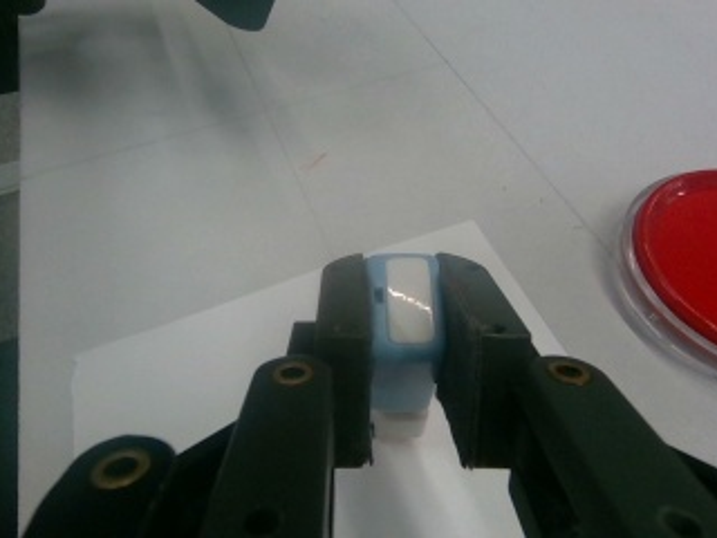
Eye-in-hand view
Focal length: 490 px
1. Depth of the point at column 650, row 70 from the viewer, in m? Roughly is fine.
about 0.23 m
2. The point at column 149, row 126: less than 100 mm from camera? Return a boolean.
false
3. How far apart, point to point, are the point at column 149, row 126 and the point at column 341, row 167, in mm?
about 91 mm
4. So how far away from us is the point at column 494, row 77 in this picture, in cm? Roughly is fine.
about 23 cm
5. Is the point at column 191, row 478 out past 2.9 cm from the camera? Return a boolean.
true
